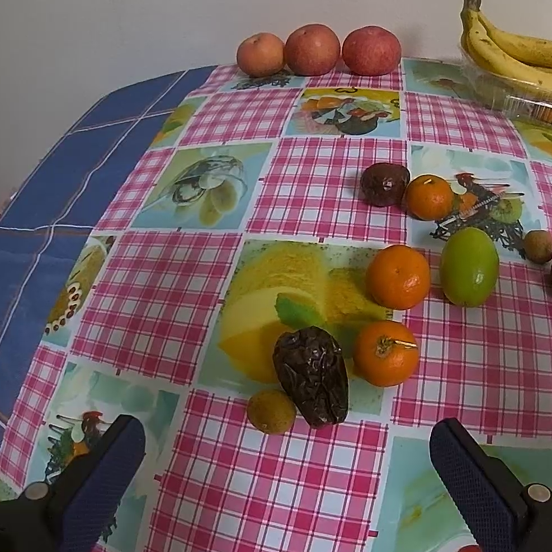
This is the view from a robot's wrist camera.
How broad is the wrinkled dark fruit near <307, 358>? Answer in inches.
Roughly 1.4 in.
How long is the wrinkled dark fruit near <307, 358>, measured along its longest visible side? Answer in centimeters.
Best guess, 5.2 cm.
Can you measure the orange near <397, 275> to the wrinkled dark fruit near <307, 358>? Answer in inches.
Somewhere around 2.7 in.
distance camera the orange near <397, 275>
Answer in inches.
I'd estimate 7.3 in.
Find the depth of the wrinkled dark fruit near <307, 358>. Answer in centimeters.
Close to 17.1 cm.
